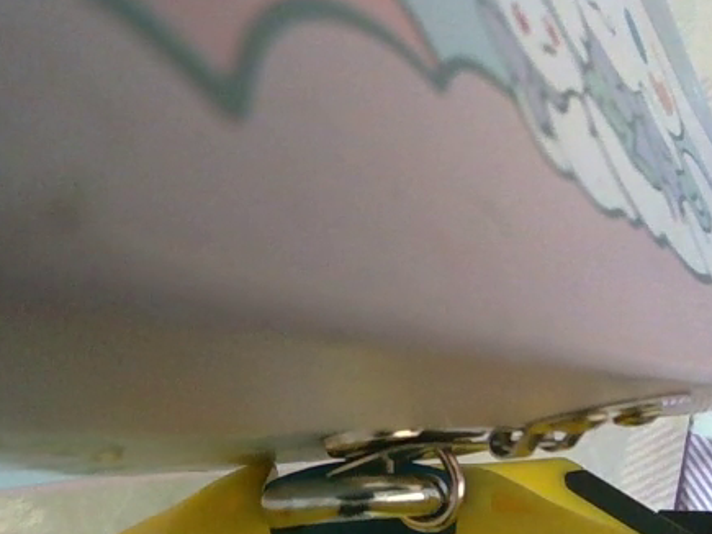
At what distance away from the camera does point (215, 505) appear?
0.080 m

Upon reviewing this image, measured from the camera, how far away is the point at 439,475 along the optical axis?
81 millimetres

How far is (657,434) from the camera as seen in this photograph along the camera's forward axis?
1.665 feet

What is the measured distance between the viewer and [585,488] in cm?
12.3

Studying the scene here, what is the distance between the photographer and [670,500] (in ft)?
1.898

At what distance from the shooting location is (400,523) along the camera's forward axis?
0.283 feet

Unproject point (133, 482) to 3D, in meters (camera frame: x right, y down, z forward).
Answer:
(-0.054, 0.053, 0.156)

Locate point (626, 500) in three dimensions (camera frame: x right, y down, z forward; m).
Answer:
(0.053, 0.046, 0.124)

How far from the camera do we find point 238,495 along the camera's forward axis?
0.083 m

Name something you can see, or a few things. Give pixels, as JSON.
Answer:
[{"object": "short silvery chain", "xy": [593, 420]}]

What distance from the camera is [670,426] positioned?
535 mm
